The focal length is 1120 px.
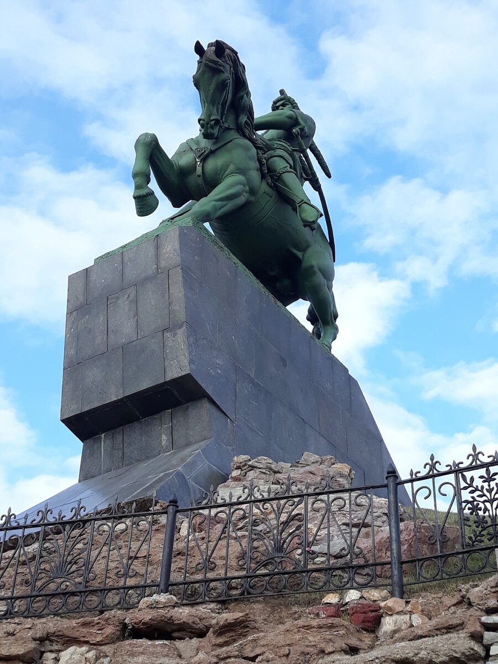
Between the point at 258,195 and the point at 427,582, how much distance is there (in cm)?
717

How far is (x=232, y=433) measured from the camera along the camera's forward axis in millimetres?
11094

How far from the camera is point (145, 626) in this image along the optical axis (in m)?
7.04

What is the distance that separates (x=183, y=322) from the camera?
11281 mm

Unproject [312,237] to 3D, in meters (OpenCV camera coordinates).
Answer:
(0.81, -1.21, 14.30)

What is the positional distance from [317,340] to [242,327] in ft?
7.11

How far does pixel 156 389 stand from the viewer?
1107cm

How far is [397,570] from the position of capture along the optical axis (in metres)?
7.03

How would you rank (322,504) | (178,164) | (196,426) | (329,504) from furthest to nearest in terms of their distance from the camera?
(178,164) > (196,426) > (322,504) > (329,504)

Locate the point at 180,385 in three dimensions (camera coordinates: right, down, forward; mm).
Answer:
(-667, 527, 10977)

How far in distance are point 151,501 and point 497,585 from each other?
3.59 metres

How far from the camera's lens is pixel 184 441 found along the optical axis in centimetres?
1086

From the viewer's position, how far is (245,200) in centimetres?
1313

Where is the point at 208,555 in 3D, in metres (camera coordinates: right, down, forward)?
(-0.28, 1.54, 7.77)

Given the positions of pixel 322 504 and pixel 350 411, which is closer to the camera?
pixel 322 504

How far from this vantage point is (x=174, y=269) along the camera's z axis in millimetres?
11664

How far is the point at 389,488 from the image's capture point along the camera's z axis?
7.44 m

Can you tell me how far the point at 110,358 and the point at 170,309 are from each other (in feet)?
2.70

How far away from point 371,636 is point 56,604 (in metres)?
2.44

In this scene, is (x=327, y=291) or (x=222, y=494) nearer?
(x=222, y=494)

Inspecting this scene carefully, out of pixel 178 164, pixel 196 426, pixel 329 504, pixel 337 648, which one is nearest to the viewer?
pixel 337 648

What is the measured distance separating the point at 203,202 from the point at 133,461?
317 centimetres

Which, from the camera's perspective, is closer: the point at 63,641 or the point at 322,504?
the point at 63,641
